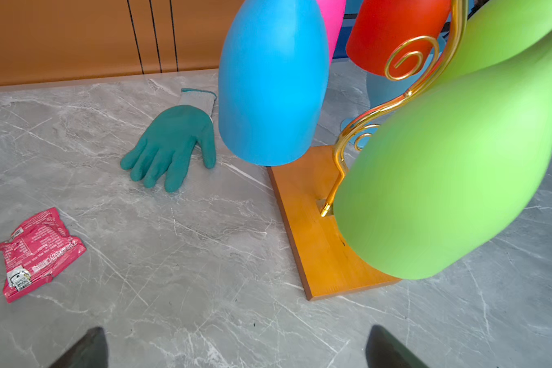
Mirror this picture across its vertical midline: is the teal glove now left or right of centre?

right

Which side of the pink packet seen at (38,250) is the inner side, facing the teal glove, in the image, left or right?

right

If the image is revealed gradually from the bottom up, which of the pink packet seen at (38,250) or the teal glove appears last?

the teal glove

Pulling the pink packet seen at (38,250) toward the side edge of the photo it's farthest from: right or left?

right

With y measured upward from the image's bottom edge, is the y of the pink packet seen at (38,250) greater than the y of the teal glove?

no

